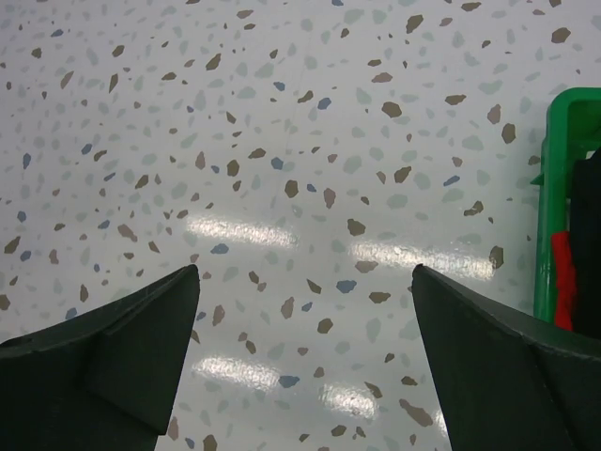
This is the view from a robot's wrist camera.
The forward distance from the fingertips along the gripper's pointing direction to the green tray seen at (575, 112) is 7.0 in.
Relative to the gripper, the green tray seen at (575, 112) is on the right.
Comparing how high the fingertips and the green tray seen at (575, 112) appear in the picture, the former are lower.
